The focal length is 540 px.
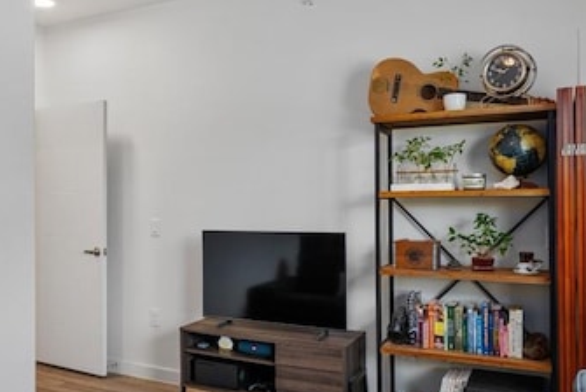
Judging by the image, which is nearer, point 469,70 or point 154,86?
point 469,70

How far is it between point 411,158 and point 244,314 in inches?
55.0

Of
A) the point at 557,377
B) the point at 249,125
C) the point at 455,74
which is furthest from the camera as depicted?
the point at 249,125

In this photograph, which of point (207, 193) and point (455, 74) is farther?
point (207, 193)

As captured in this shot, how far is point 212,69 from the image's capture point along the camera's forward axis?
376 centimetres

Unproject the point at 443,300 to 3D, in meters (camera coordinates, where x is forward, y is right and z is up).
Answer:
(3.03, 0.84, -0.59)

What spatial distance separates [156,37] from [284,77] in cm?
112

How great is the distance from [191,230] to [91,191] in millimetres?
815

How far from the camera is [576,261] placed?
2.41m

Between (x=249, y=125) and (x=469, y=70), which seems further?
(x=249, y=125)

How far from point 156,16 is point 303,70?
4.26 ft

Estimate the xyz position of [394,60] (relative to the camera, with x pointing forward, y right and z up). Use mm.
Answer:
(2978, 547, 732)

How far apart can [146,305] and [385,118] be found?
2265 mm

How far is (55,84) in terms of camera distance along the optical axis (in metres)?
4.41

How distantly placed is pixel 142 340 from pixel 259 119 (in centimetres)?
186

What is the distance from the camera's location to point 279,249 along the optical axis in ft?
10.7

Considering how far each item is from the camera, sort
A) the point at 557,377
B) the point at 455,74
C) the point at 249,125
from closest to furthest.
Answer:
the point at 557,377 → the point at 455,74 → the point at 249,125

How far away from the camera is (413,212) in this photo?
3.11m

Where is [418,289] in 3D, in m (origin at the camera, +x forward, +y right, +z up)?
(3.09, 0.72, -0.54)

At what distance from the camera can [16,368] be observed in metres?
2.92

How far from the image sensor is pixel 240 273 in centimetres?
337

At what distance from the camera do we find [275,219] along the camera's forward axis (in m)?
3.51

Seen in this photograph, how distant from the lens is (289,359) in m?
2.98
